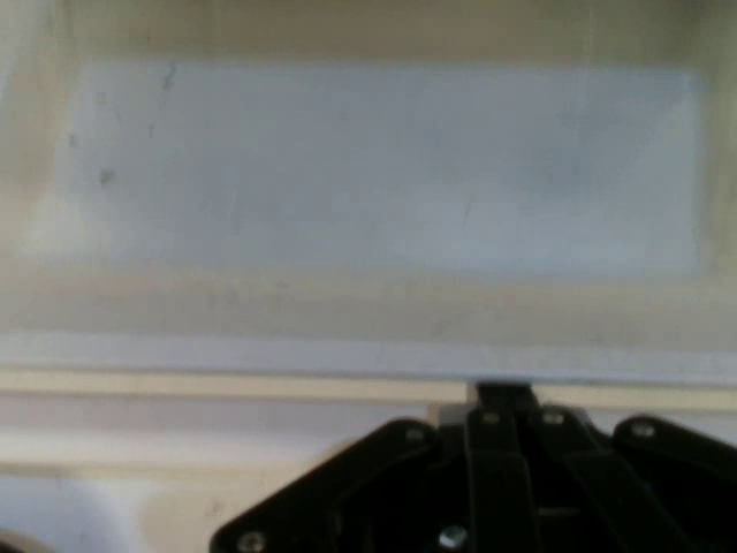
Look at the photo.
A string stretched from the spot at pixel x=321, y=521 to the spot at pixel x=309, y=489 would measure 0.3 inches.
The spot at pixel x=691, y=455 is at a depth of 4.9 inches.
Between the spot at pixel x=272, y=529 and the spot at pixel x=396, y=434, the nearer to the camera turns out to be the spot at pixel x=272, y=529.
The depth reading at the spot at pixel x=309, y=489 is 4.5 inches.
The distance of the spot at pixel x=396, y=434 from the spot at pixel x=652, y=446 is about 1.8 inches.
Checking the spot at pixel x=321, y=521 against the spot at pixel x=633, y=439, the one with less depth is the spot at pixel x=321, y=521.
